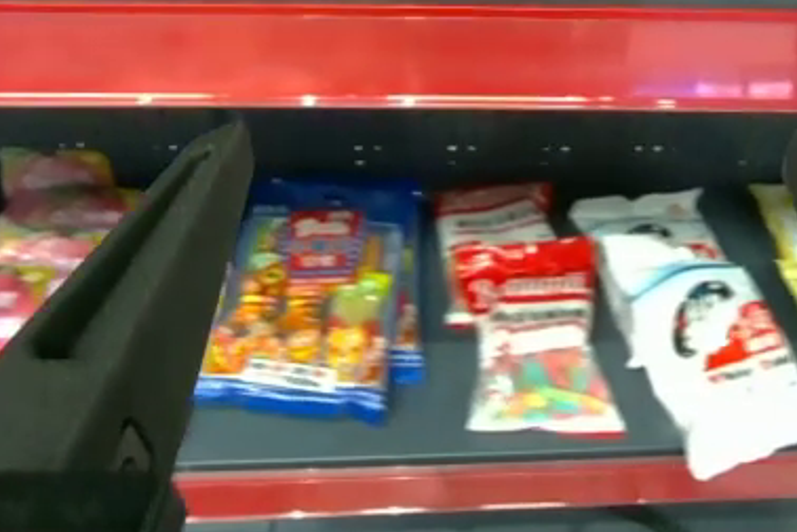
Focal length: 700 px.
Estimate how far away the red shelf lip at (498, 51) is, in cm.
26.5
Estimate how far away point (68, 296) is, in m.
0.084
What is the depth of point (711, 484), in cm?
54.4
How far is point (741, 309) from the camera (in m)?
0.564
